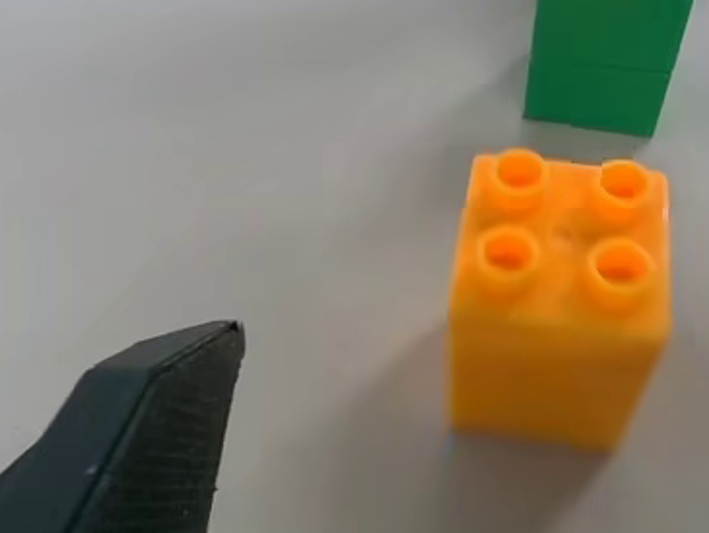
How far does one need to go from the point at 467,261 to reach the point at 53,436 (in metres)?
0.063

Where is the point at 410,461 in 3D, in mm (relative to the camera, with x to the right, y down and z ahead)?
(10, 34, 132)

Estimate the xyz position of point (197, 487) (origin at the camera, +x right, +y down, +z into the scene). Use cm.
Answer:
(-1.7, 2.4, 8.4)

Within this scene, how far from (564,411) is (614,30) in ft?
0.289

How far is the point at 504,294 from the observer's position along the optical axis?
0.108m

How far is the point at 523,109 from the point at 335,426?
0.092 m

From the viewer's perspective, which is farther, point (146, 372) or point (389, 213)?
point (389, 213)

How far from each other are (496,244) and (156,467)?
2.34 inches

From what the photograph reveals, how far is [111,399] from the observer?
7.2 cm

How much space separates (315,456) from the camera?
0.439ft

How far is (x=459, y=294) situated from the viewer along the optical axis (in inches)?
4.35

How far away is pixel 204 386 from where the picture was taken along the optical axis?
88mm

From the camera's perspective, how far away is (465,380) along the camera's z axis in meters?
0.121

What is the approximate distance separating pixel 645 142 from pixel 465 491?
98 mm

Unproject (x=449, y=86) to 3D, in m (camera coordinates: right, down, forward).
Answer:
(0.024, -0.045, 0.194)

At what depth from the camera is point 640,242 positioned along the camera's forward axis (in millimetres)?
111

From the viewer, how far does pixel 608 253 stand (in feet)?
0.355

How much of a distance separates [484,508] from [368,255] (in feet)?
0.194

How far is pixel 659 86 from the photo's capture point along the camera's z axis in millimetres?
168
